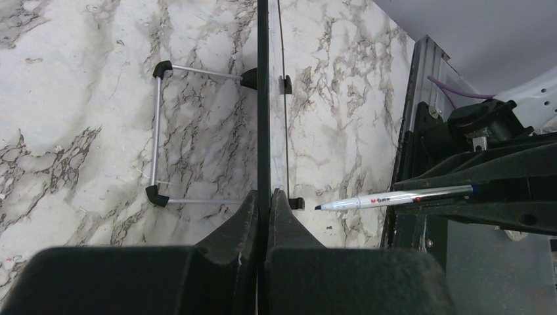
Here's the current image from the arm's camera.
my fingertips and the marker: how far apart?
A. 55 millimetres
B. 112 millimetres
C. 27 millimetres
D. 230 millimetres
B
